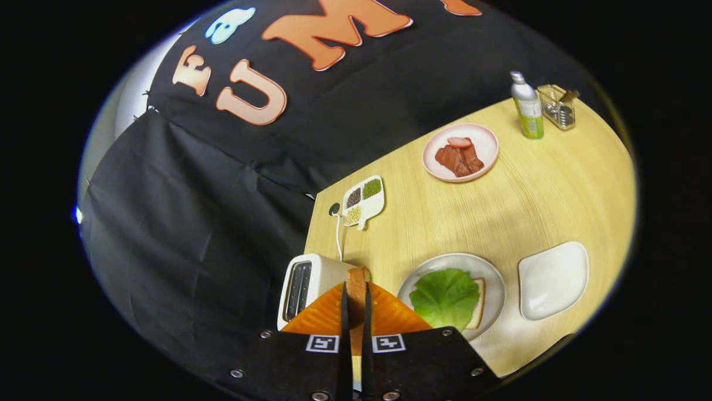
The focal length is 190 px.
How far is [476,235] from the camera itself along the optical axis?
0.30 meters

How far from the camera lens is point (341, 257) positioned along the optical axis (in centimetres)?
51.8

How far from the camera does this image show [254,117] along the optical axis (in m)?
0.66

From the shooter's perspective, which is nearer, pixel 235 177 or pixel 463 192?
pixel 463 192

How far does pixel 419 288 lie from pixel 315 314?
0.26m

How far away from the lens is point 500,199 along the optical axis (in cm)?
30.0

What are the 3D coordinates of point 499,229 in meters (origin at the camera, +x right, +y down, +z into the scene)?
(0.259, 0.057, 0.275)

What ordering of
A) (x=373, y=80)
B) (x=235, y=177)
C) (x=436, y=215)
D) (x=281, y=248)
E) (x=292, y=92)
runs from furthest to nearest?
(x=281, y=248) > (x=235, y=177) > (x=292, y=92) > (x=373, y=80) > (x=436, y=215)

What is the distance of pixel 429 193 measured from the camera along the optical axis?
0.44 meters

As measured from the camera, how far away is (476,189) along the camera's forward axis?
1.152 feet

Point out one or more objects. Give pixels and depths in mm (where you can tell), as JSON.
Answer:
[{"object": "white square tray", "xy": [554, 280]}, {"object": "white toaster", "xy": [311, 284], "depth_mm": 286}, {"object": "wire holder", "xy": [557, 107]}, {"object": "wooden table", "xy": [540, 193]}, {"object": "green bottle", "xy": [528, 107]}, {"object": "grey plate", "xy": [493, 287], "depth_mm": 216}]

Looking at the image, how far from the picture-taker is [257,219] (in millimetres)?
950

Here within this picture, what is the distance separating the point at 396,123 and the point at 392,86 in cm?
15.9

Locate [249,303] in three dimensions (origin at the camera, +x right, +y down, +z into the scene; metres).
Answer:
(-0.567, 0.622, 0.767)

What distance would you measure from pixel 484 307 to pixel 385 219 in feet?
1.12

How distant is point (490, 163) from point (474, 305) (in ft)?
1.03

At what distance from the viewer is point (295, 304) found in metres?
0.28

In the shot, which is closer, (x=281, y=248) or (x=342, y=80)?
(x=342, y=80)
